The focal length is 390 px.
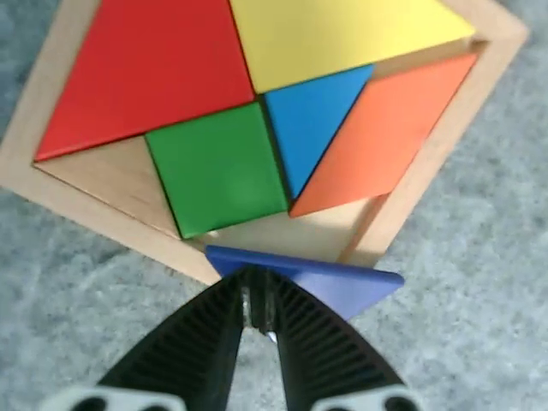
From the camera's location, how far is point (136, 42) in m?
0.108

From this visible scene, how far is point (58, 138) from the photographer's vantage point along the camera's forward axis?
0.113 metres

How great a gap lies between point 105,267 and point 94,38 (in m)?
0.073

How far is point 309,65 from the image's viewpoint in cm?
11.4

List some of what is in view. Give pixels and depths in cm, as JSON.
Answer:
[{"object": "red triangle", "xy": [146, 72], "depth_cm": 11.0}, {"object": "orange parallelogram", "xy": [381, 138], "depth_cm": 12.1}, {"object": "square wooden tray", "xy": [104, 175], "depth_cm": 11.7}, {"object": "yellow triangle", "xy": [334, 35], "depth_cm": 11.2}, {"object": "blue-violet triangle", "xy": [330, 277], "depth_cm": 12.6}, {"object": "green square", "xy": [218, 167], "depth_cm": 11.9}]

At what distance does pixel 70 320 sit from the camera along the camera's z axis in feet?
0.452

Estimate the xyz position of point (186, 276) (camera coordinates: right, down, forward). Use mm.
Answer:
(-34, 25, 137)

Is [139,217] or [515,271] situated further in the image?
[515,271]

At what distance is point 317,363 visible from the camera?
8.8 cm

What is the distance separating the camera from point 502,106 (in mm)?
131

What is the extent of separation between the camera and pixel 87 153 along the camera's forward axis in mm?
115

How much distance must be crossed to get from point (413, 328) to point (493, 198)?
5.7 centimetres

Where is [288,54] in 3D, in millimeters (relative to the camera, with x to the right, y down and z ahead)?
(2, -44, 113)

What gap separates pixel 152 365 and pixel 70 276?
7.0 cm

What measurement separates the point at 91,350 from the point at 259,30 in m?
0.124

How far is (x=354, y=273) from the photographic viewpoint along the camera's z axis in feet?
0.411

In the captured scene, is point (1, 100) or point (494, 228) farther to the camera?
point (494, 228)
